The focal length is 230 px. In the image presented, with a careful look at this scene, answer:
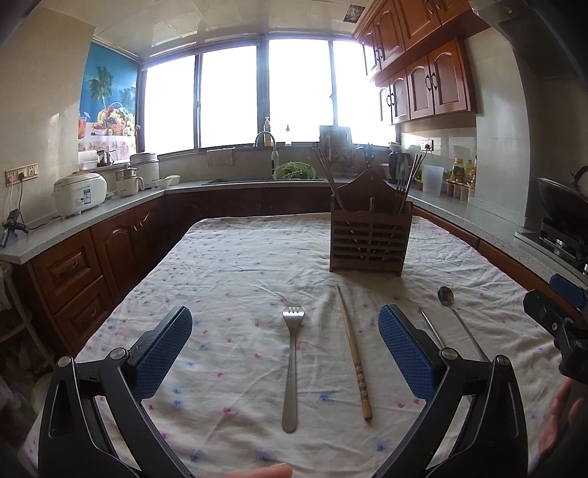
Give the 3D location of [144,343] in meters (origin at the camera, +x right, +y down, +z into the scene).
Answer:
(-0.054, 0.040, 0.070)

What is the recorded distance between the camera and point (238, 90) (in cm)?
180.5

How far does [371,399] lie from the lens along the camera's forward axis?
16.5 centimetres

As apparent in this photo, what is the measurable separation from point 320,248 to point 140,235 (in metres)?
1.111

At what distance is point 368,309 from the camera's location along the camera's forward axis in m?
0.300

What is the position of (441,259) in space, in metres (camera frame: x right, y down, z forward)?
(0.360, 0.042, 0.424)

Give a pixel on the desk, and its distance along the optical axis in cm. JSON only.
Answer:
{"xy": [228, 265], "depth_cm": 44.2}

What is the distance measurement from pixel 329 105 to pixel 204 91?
122.9cm

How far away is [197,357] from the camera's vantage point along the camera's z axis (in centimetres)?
22.1

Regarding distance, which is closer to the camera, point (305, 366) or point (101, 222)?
point (305, 366)

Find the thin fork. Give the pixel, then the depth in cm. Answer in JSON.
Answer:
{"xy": [290, 367], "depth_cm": 21.2}

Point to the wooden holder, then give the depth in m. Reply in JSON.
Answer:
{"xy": [369, 239], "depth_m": 0.378}

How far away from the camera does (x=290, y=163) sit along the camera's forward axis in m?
1.651

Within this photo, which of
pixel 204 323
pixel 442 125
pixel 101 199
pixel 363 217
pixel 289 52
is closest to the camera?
pixel 204 323

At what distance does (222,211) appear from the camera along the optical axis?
1437mm

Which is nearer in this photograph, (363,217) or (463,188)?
(363,217)

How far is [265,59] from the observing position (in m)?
1.668

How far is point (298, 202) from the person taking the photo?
4.601 ft

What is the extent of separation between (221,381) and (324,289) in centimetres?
21.7

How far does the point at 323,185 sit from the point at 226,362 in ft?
4.193
